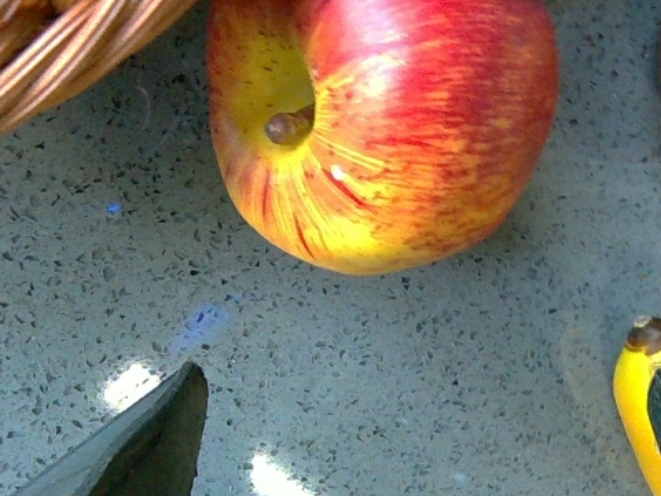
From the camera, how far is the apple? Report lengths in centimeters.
8.4
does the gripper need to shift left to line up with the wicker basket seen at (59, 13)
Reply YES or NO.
YES.
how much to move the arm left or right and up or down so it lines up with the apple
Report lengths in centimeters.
left: 0.8 / up: 5.0
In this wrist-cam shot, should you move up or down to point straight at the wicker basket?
up
